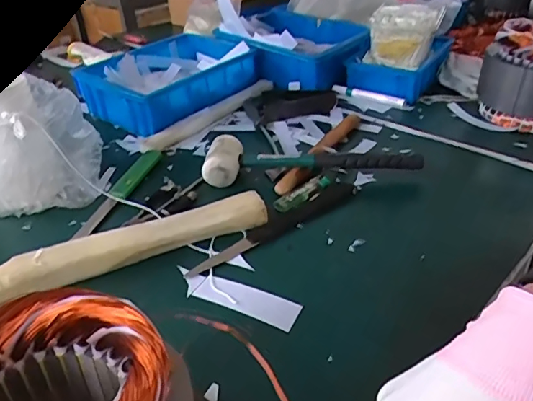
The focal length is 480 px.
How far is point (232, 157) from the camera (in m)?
0.637
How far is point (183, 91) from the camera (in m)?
0.843
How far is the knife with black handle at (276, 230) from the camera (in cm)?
57.3
